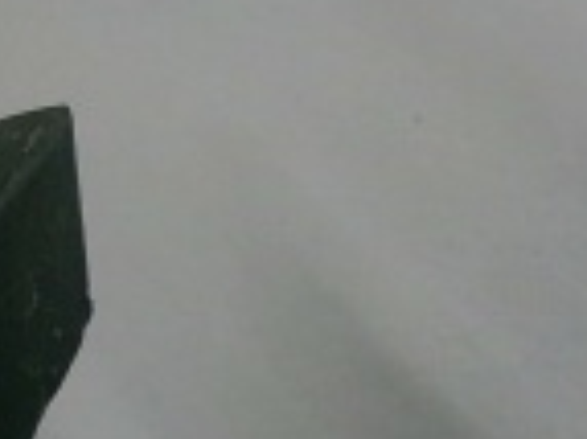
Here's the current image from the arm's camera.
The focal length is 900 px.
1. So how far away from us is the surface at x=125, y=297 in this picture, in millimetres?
160 millimetres.
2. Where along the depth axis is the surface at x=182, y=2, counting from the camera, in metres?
0.195 metres.
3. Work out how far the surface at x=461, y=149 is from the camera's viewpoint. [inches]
6.9 inches.
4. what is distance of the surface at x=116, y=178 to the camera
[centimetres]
17.2 centimetres.
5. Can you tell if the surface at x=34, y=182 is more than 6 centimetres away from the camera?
Yes.
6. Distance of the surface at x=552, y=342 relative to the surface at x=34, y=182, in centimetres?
9.9 centimetres.
